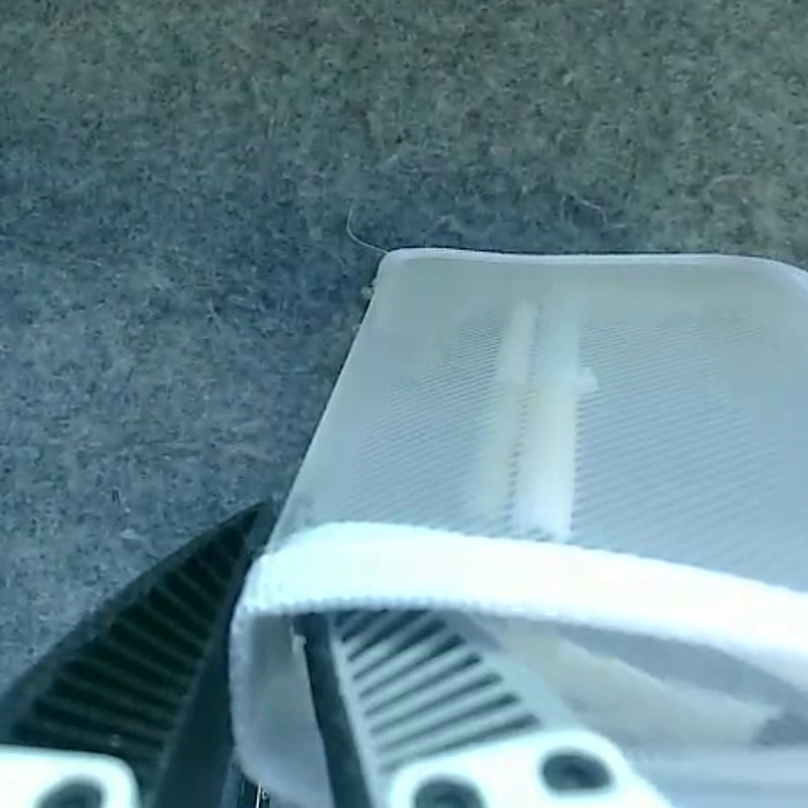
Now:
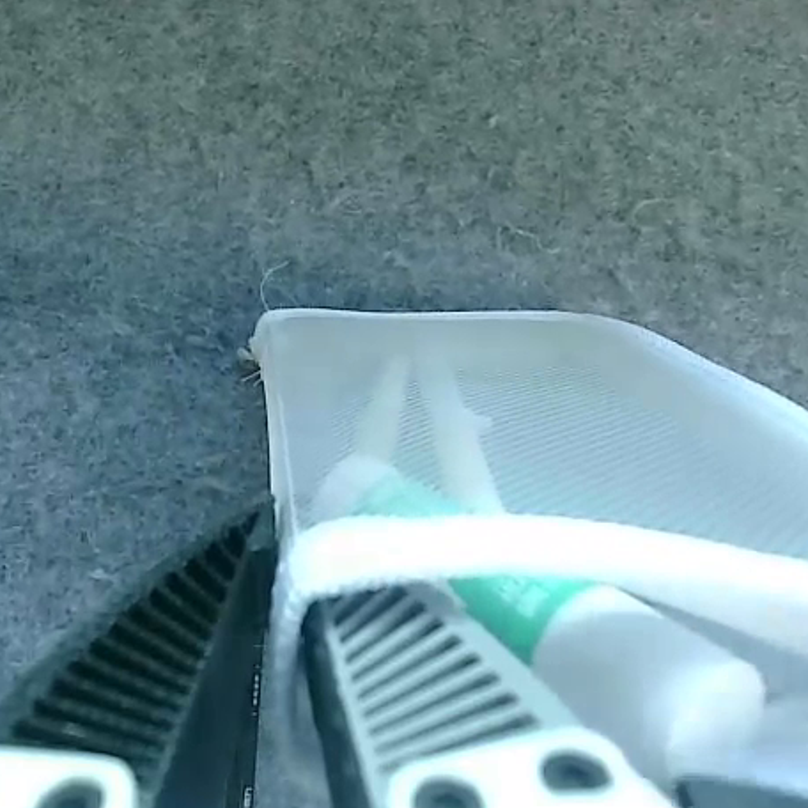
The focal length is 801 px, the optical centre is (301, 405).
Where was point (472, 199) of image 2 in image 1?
[536, 163]
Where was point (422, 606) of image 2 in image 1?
on the gripper
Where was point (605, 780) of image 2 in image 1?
on the gripper
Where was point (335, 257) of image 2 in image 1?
[387, 219]
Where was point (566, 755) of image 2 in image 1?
on the gripper
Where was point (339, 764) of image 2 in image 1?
on the gripper
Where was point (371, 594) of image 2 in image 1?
moved
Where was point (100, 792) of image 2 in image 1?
on the gripper
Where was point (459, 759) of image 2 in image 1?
on the gripper
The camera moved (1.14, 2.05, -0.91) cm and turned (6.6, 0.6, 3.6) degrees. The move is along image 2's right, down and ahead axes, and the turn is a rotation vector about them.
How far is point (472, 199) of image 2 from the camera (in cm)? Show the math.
Same point in image 1: (536, 163)
Lens distortion: small
Corrected for the turn = (536, 163) rotated by (-6.6, -0.6, -3.6) degrees = (508, 248)
Disparity in y = 248 - 199 = 49 px
Pixels from centre = 248 - 405 = -157 px
Depth = (focal length * move down - pixels from centre * move ahead) / disparity = (801 * 2.05 - (-157) * (-0.91)) / 49 = (1642.05 - 142.87) / 49 = 1499.18 / 49 = 30.6 cm
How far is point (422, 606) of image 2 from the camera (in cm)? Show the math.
Same point in image 1: it moves with the camera, so can't triangulate
Estimated depth: about 10.5 cm
